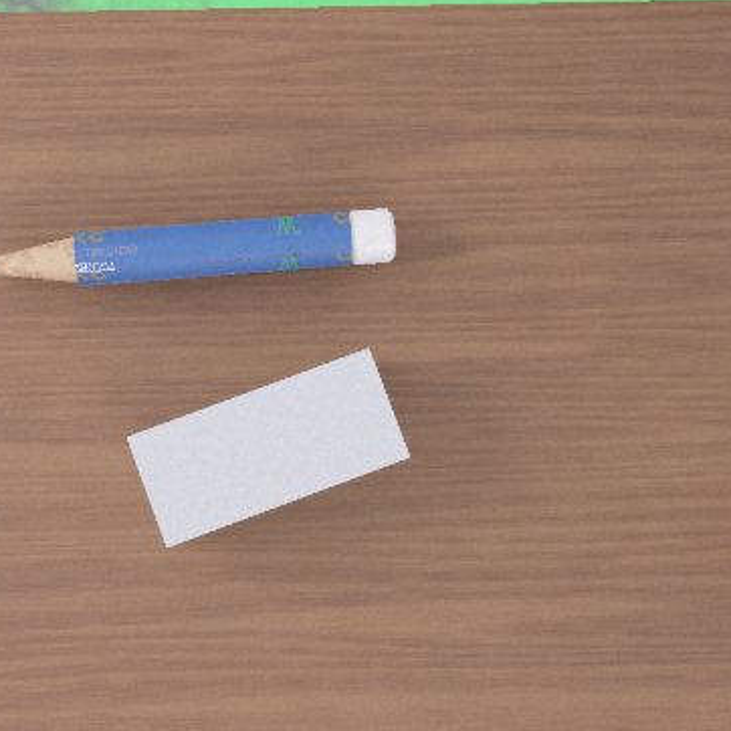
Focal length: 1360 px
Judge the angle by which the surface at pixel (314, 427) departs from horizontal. 0°
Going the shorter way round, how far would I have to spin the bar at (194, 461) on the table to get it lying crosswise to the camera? 21°
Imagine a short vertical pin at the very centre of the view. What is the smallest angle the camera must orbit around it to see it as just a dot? 8°
